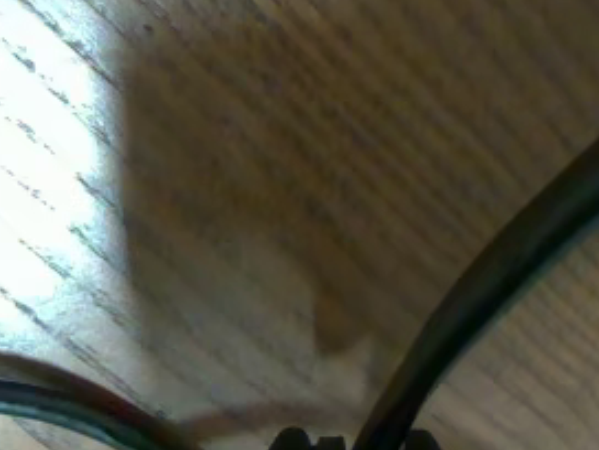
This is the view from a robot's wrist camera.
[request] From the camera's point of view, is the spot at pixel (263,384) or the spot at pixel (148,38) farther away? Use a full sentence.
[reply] Ranking the spot at pixel (148,38) and the spot at pixel (263,384) by depth, the farther comes out as the spot at pixel (263,384).
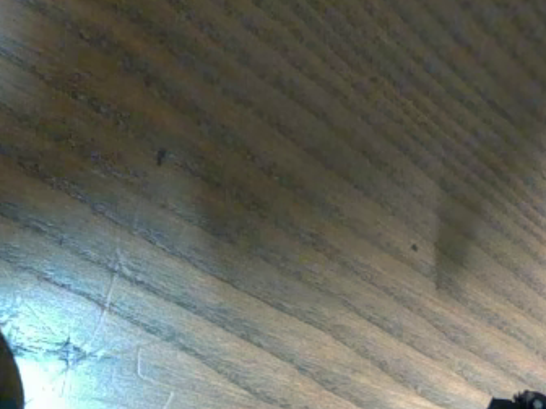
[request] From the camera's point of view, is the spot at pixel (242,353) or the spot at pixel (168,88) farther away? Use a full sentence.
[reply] Ranking the spot at pixel (168,88) and the spot at pixel (242,353) by depth, the farther comes out as the spot at pixel (242,353).
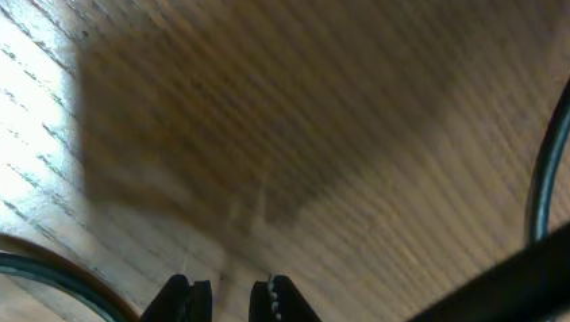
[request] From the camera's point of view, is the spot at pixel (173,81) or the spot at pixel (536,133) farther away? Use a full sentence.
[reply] Ranking the spot at pixel (536,133) and the spot at pixel (173,81) by depth, the farther comes out as the spot at pixel (536,133).
